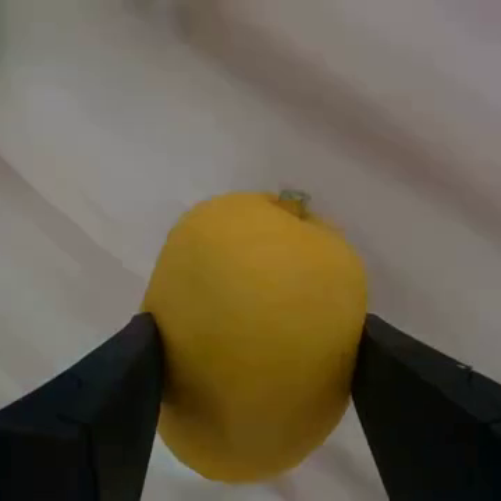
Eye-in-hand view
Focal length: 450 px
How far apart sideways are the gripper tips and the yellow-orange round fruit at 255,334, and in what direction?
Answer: 0.3 cm to the left
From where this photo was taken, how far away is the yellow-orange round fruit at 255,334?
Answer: 8.8 cm
